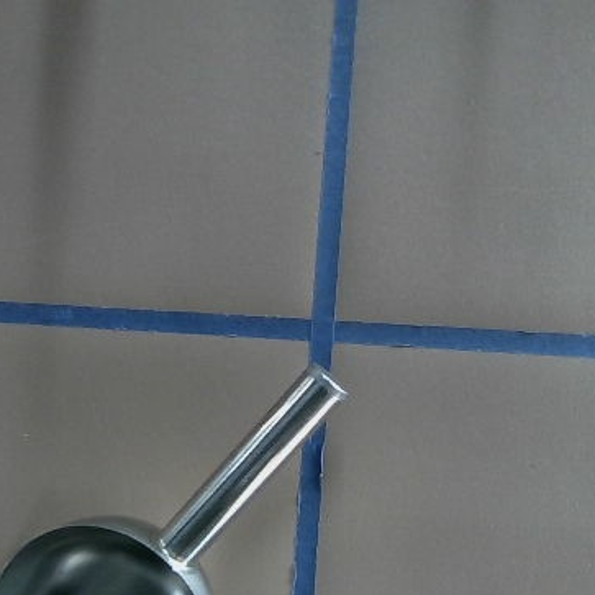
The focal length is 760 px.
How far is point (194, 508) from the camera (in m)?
0.299
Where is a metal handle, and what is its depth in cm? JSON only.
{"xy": [290, 422], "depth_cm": 28.7}
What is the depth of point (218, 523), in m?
0.298
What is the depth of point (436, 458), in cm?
33.7
